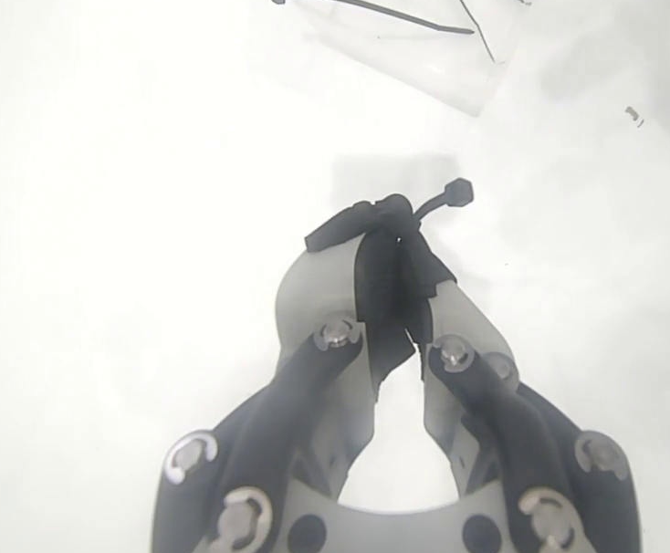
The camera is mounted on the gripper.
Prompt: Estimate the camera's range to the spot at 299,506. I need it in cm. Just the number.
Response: 6.9

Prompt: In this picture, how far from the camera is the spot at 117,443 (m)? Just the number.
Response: 0.306

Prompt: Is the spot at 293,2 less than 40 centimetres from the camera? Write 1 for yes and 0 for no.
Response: 1

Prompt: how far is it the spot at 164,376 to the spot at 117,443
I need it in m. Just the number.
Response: 0.062

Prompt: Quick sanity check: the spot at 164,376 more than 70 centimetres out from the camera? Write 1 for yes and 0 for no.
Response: 0

